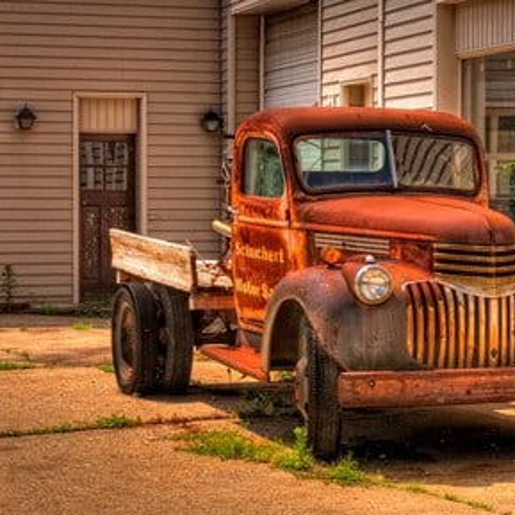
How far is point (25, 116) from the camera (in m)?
20.922
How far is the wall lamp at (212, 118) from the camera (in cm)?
2168.8
